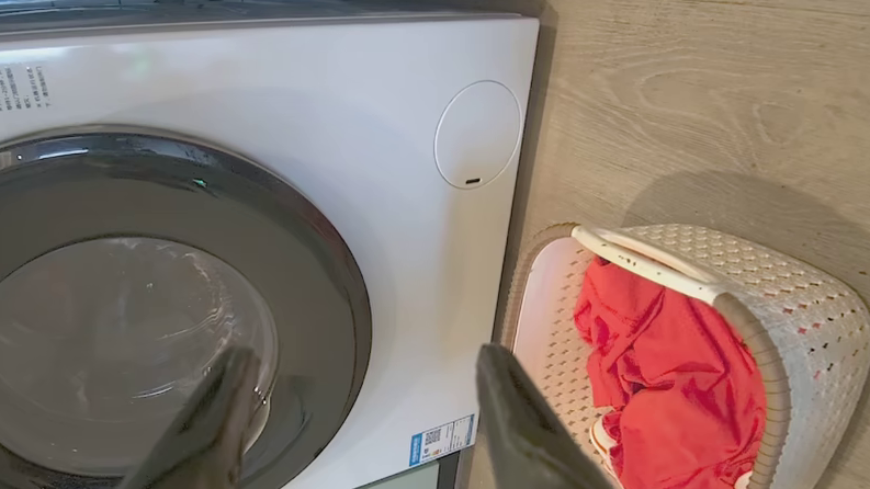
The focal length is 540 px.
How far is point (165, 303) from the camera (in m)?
0.553
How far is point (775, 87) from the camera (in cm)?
38.2
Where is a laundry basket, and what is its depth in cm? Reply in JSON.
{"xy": [799, 316], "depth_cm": 30.8}
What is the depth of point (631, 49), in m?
0.492
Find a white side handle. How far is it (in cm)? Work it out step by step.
Pixel: (609, 245)
Endpoints: (572, 230), (720, 294)
Size in the image = sqrt((720 - 572)^2 + (294 - 230)^2) = 161 px
Real size ≈ 10.1 cm
Depth = focal length * real size / size in the image = 540 * 10.1 / 161 = 33.9 cm
